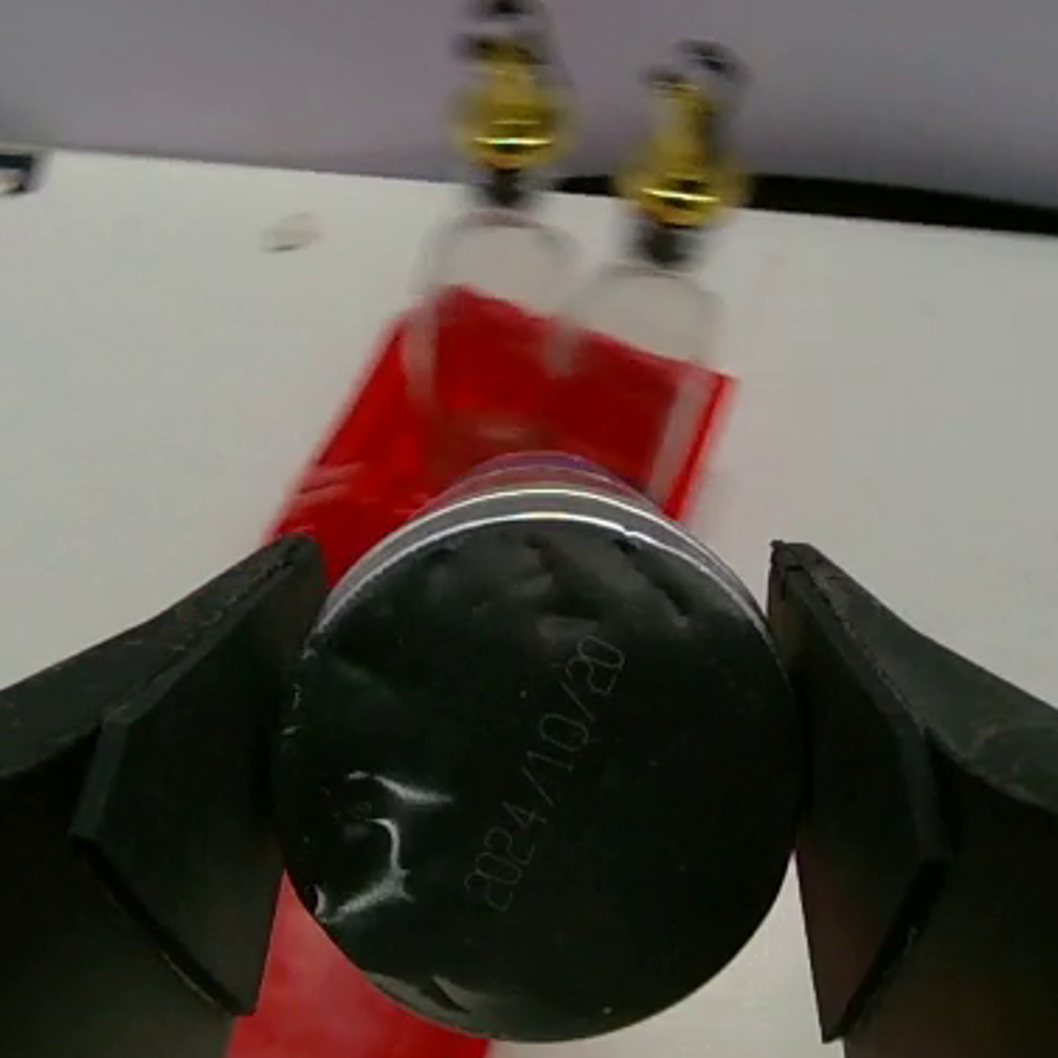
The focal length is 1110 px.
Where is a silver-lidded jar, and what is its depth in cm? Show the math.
Position in the image: (541, 741)
Edges: (350, 572), (734, 956)
Size in the image = √((734 - 350)² + (956 - 572)²) = 543 px
Actual size ≈ 5.7 cm
Distance = focal length · actual size / size in the image = 1110 · 5.7 / 543 = 11.7 cm
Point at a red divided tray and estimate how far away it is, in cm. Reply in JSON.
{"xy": [322, 1042], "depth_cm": 39.8}
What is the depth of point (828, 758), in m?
0.113
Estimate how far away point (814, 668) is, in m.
0.118
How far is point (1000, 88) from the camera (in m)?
0.650
